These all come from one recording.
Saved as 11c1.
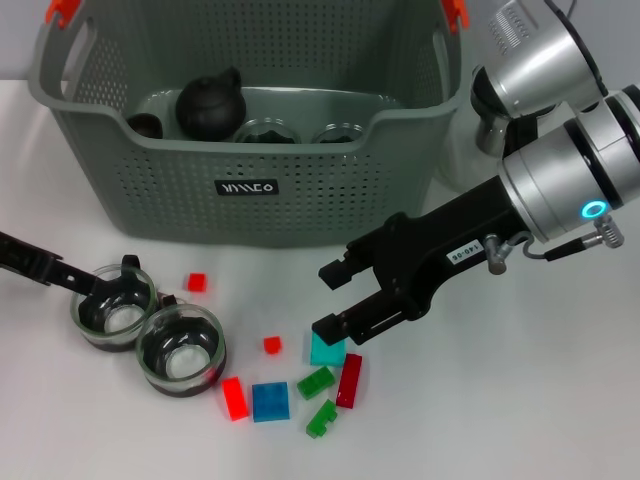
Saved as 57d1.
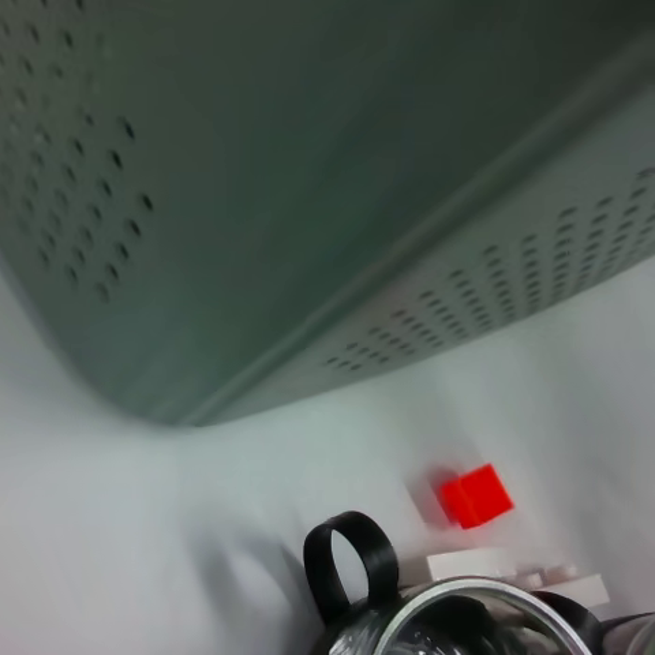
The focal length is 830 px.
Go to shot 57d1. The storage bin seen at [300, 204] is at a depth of 0.133 meters.
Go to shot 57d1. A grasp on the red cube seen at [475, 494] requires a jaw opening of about 0.019 meters.
